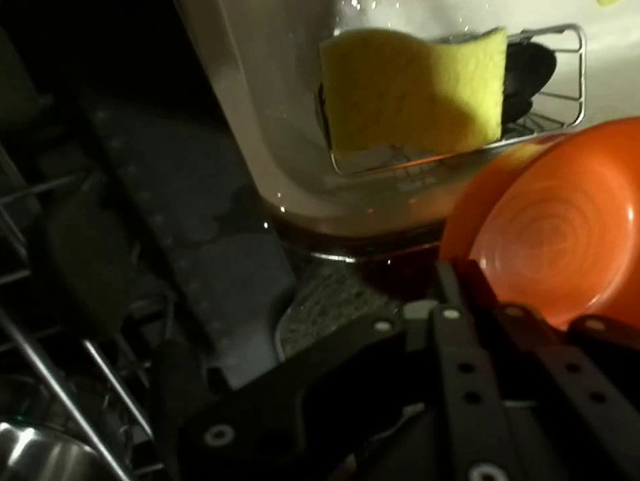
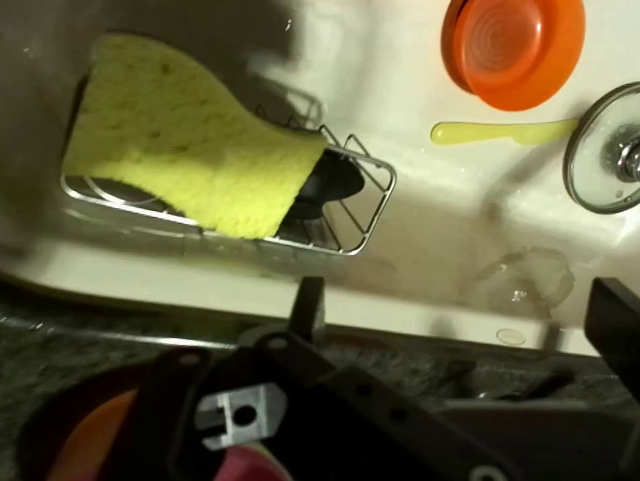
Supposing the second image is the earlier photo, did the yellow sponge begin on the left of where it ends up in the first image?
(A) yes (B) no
(A)

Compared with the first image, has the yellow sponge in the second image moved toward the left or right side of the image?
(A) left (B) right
(A)

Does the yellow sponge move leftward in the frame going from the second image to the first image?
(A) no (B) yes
(A)

